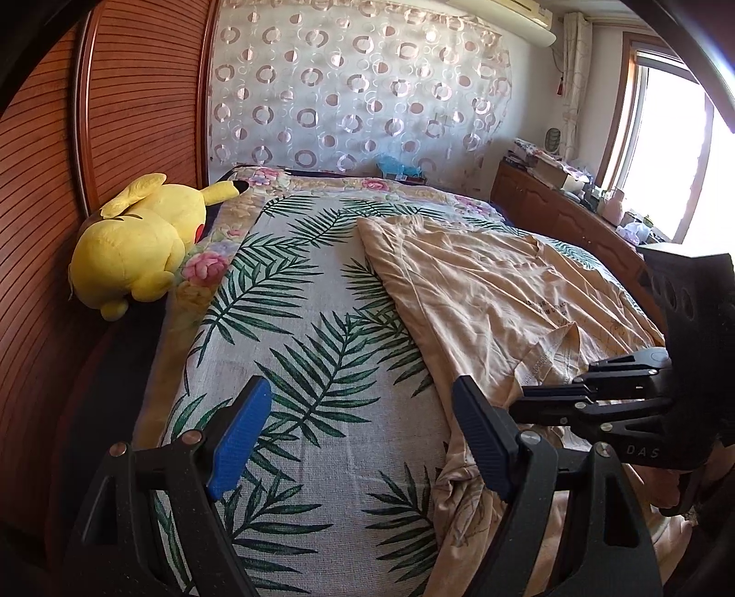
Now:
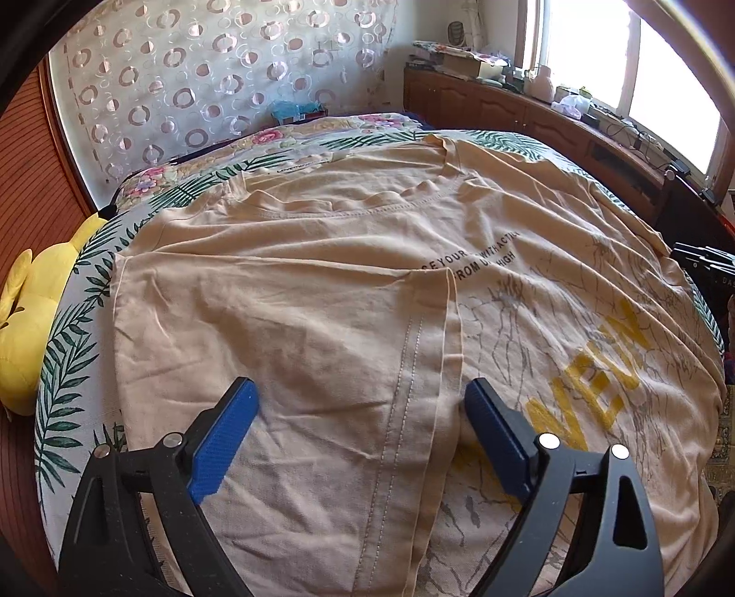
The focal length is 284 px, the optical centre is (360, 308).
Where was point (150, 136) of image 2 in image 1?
[266, 138]
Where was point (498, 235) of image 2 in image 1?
[560, 301]
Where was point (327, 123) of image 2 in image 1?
[428, 193]
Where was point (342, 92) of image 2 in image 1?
[443, 166]
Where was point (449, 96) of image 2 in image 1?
[532, 199]
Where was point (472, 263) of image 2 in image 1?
[548, 307]
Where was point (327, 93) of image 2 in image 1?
[430, 163]
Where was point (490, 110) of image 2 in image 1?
[564, 221]
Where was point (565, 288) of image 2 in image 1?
[590, 336]
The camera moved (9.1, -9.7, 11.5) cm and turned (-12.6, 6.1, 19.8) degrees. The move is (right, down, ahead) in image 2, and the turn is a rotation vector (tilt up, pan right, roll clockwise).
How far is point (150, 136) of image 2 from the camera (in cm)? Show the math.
Match in image 1: (266, 138)
Lens distortion: too large to triangulate
Depth by eye ≈ 116.3 cm
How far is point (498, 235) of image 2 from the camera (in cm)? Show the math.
Match in image 1: (560, 301)
Lens distortion: too large to triangulate
Depth by eye ≈ 16.8 cm
